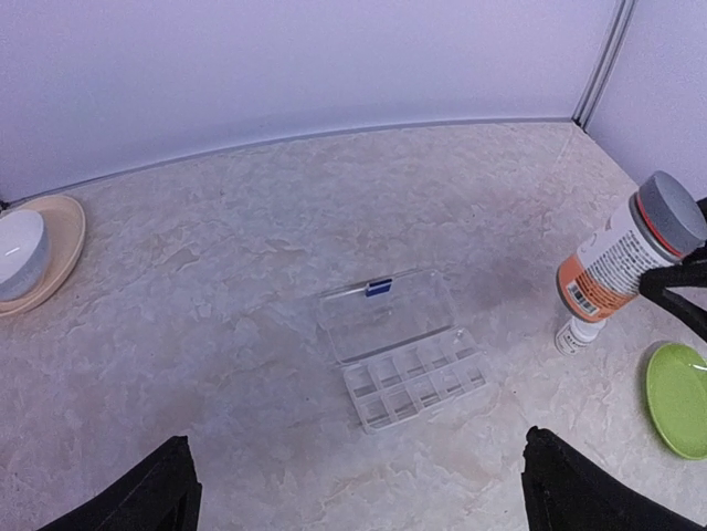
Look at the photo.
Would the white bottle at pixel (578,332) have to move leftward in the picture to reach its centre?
Yes.
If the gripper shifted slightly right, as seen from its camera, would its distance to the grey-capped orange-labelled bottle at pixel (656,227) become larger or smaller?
Smaller.
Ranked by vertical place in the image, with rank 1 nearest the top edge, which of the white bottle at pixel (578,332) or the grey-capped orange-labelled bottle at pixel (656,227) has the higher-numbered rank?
The white bottle.
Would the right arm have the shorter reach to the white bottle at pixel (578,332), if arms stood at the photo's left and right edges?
Yes.
